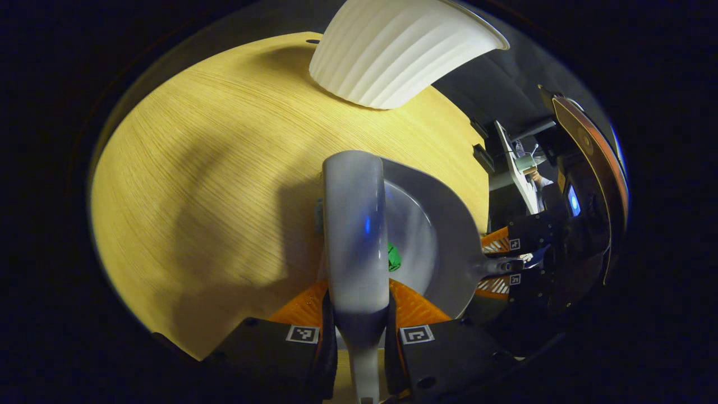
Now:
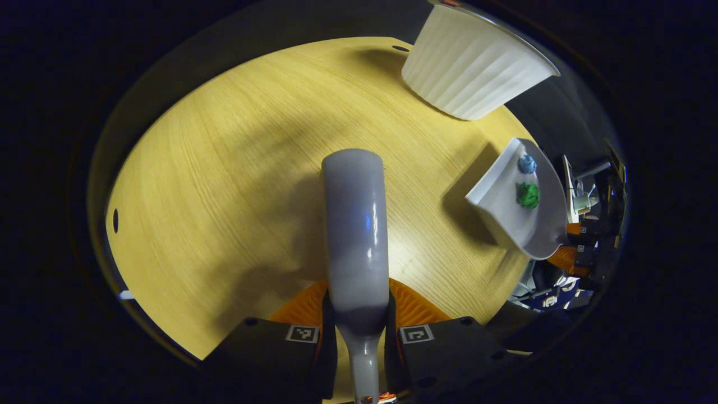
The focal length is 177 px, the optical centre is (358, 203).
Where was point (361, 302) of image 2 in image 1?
moved
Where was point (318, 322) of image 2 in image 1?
on the gripper
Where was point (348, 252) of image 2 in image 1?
moved
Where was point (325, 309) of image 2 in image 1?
on the gripper
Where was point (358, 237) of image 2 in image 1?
moved
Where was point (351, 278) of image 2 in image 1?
moved
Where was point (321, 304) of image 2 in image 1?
on the gripper
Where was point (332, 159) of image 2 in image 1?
moved
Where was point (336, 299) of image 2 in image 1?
on the gripper
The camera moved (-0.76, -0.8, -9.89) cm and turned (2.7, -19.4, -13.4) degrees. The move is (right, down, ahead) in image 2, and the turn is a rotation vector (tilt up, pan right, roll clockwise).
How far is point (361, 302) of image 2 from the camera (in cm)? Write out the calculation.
Same point in image 1: it moved, so can't triangulate
Depth by eye ≈ 8.1 cm
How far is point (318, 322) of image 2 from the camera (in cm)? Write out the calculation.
Same point in image 1: it moves with the camera, so can't triangulate
Depth by eye ≈ 6.8 cm
